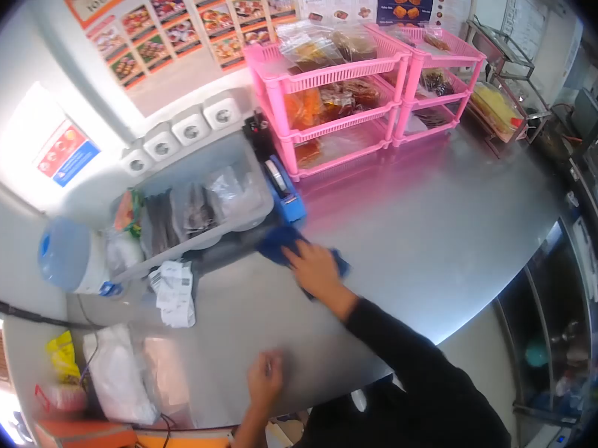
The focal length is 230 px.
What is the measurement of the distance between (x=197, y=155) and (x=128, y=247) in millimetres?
351

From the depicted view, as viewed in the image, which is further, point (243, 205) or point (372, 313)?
point (243, 205)

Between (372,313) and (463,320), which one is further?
(463,320)

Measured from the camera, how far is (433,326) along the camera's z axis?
0.495m

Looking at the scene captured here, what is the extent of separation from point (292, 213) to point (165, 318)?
0.422 m

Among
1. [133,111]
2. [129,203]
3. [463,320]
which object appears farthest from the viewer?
[129,203]

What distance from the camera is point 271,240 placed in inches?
21.27

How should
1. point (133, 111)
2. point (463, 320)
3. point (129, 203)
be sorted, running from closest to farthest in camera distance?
point (133, 111)
point (463, 320)
point (129, 203)

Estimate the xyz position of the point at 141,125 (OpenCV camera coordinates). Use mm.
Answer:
(-384, -245, 430)

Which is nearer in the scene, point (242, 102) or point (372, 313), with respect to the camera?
point (372, 313)

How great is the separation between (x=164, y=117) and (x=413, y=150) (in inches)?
29.00

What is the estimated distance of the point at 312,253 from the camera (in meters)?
0.478

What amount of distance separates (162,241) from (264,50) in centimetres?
54.8

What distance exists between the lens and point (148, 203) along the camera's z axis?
59.4 centimetres

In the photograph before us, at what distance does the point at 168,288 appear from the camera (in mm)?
501

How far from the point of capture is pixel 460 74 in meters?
0.581

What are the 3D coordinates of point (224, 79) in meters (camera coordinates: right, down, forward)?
(-0.171, -0.337, 0.438)

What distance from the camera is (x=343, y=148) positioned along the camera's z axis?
652mm

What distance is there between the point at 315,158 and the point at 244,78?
0.974ft

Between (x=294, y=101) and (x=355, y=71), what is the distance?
0.157m

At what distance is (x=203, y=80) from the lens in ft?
1.386

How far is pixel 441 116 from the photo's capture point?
603 millimetres

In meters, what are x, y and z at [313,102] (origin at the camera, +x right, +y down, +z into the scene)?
(0.032, -0.262, 0.446)
